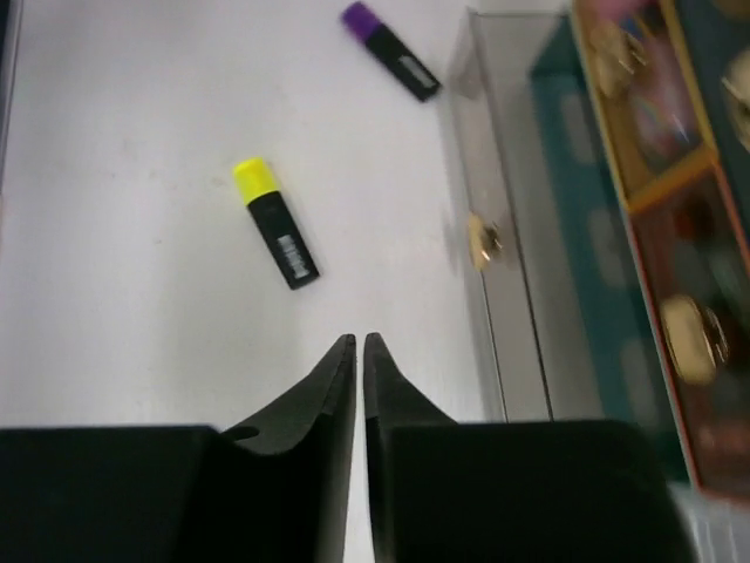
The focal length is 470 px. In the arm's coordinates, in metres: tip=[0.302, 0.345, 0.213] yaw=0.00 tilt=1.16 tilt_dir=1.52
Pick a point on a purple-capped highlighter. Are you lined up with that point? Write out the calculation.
Purple-capped highlighter: pixel (393, 49)
Spot straight below the gripper: (342, 386)
Error right in the image ~ 0.037 m
Error up in the image ~ 0.272 m
Image right, in the arm's axes = (cos(yaw), sin(yaw)) = (cos(0.00), sin(0.00)) = (1.000, 0.000)
Image up, in the arm's axes = (-sin(yaw), cos(yaw)) = (0.000, 1.000)
Move = error right * image right + error up * image up = 0.037 * (1.000, 0.000) + 0.272 * (0.000, 1.000) = (0.037, 0.272) m
Target = tip + move = (0.302, 0.345) + (0.037, 0.272) = (0.339, 0.617) m
Distance to move = sqrt(0.037**2 + 0.272**2) = 0.275 m
Lined up (within 0.02 m)? 0.275 >= 0.02, so no
